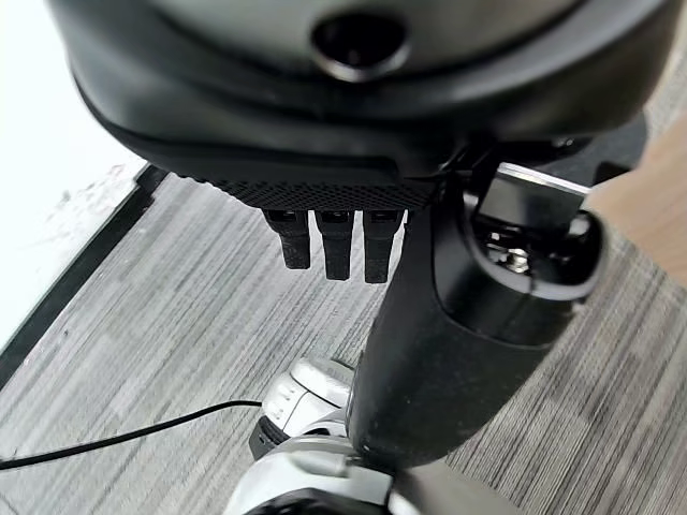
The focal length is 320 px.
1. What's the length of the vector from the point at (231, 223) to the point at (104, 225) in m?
Roughly 0.261 m.
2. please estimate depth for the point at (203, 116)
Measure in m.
Approximately 0.051 m.
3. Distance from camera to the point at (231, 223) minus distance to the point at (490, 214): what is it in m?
About 0.618 m.
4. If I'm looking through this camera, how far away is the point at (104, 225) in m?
The depth is 0.676 m.
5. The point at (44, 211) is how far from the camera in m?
0.573 m from the camera.
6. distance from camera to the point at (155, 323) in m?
Its depth is about 0.637 m.
